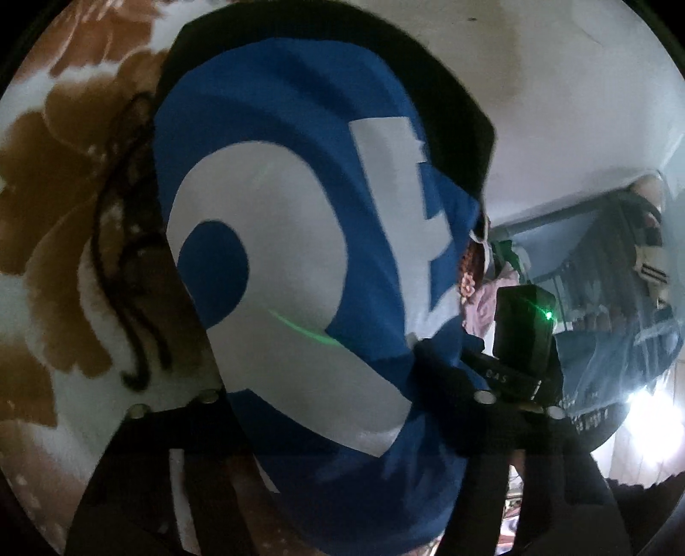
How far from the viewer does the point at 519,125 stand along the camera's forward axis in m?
0.46

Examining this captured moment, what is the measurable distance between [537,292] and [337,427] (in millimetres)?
223

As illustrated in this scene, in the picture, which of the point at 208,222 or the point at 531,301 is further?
the point at 531,301

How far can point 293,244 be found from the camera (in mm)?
80

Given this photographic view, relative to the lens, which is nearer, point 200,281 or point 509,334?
point 200,281

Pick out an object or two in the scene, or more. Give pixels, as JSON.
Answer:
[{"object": "floral blanket", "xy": [56, 205]}, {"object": "bright light", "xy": [642, 402]}, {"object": "white wall", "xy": [557, 107]}]

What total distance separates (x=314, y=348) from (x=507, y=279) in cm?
101.2

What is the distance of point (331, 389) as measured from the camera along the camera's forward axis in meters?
0.08

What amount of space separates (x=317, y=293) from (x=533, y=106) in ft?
2.22

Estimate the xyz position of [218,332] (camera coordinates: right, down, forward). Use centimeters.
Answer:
(-4.2, 1.6, 7.8)

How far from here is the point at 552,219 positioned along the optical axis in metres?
0.88

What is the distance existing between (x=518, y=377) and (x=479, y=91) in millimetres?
526

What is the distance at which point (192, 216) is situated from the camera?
0.07m

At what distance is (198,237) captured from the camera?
75 mm

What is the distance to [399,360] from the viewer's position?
0.10 meters

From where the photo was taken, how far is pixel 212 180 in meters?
0.07

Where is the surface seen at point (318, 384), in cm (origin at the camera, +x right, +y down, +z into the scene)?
(-0.9, 3.2, 7.8)
